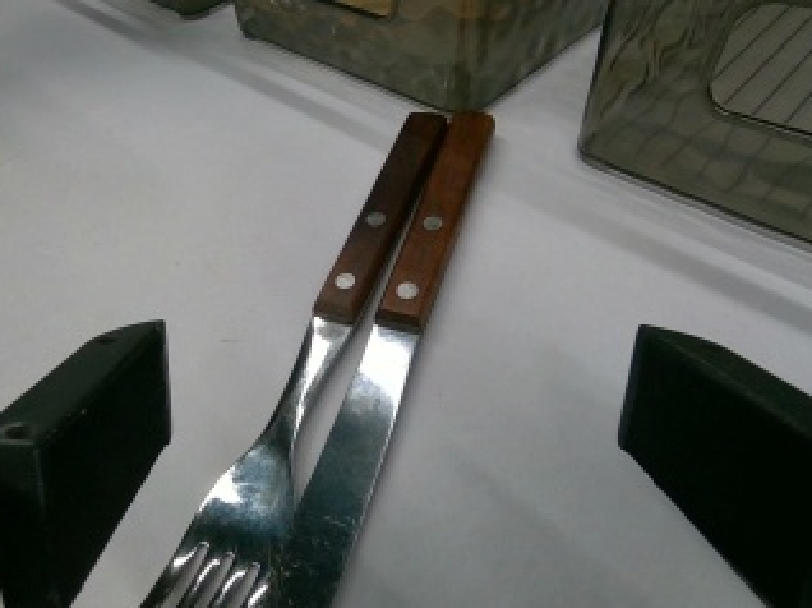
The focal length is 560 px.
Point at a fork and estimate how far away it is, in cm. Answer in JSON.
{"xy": [213, 578], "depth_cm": 11.9}
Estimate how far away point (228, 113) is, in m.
0.242
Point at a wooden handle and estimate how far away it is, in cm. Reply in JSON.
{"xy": [412, 287], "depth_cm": 15.3}
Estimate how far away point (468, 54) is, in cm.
19.8
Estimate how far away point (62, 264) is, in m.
0.192
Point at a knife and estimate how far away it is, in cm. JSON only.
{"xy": [330, 514], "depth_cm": 12.3}
